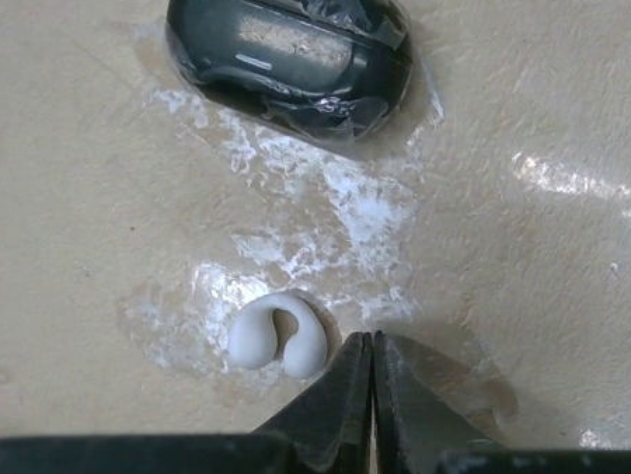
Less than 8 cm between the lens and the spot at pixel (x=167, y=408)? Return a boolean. false
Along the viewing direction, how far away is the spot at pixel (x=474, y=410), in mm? approximately 140 mm
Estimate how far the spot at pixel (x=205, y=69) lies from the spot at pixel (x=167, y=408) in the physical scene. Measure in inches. approximately 4.1 in
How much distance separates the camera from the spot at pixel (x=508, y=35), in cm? approximately 13.8 cm
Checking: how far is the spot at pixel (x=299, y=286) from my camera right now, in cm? approximately 15.9 cm
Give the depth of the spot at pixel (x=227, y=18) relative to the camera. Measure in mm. approximately 139 mm
